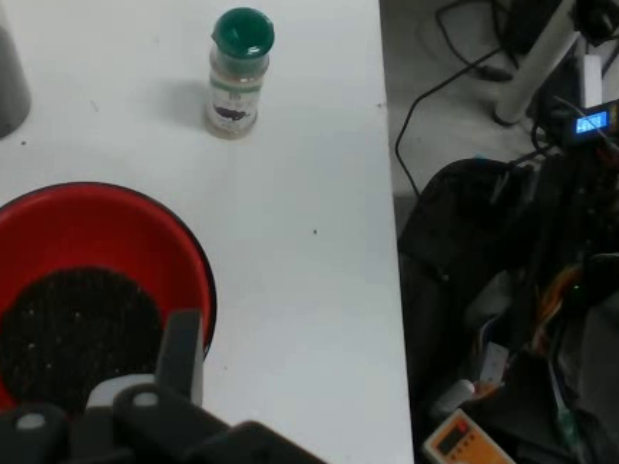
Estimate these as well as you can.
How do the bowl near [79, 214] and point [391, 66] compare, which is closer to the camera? the bowl near [79, 214]
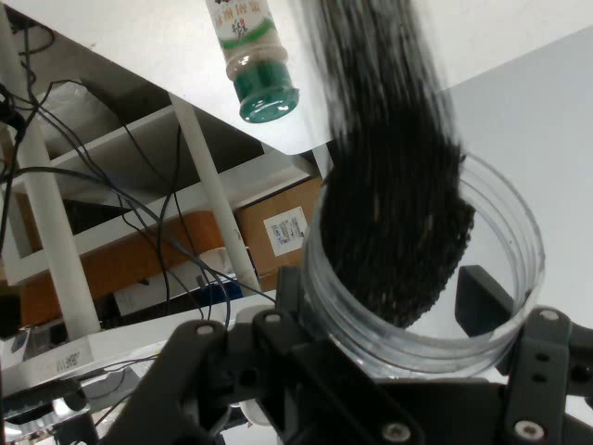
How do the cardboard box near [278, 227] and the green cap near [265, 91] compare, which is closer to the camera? the green cap
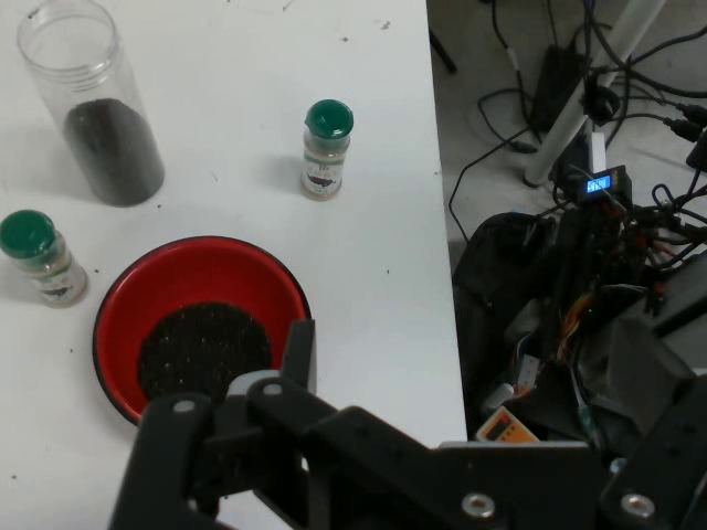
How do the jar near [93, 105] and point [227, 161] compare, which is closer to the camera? the jar near [93, 105]
